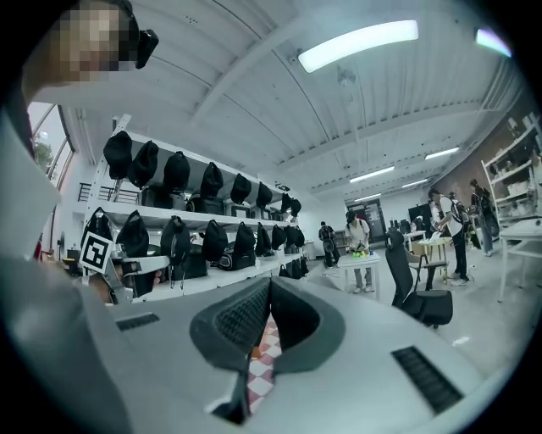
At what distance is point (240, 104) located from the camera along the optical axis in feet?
4.275

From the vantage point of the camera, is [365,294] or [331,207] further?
[331,207]

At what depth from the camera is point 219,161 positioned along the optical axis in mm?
2355

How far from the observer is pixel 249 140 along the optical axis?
6.425 feet

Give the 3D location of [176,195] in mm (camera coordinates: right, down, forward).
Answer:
(-643, -133, 764)

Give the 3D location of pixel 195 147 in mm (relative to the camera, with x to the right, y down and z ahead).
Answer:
(-1262, -1131, 1845)

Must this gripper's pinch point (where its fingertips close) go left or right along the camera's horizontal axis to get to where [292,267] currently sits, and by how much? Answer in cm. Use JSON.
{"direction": "right", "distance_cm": 26.9}

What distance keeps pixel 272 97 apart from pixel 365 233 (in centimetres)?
261.8

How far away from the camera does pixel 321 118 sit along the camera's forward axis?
1593 millimetres

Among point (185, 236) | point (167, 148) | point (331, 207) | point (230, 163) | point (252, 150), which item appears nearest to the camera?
point (185, 236)

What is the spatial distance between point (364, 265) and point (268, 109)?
2.506 meters

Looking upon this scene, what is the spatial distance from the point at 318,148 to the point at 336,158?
29.61 inches

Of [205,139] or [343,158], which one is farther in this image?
[343,158]

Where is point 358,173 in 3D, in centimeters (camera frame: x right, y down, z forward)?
(272.9, -127.0, 337.1)

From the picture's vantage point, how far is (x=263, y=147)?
7.189 ft

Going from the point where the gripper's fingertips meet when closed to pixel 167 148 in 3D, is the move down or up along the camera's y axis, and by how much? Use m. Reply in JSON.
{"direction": "up", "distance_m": 0.459}

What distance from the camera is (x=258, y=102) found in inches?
51.34

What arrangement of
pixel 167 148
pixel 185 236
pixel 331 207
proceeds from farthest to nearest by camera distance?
pixel 331 207 → pixel 167 148 → pixel 185 236

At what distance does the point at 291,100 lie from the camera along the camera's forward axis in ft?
4.294

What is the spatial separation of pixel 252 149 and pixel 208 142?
2.563 ft

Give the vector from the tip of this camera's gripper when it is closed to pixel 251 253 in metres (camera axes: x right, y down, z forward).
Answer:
(-0.170, 0.318, 1.067)

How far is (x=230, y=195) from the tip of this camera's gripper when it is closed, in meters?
0.932

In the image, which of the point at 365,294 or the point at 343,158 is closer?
the point at 365,294

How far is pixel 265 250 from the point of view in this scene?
1.052 m

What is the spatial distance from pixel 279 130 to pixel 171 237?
6.713 ft

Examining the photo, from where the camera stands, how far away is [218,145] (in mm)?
1928

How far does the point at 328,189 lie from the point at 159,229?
4.254m
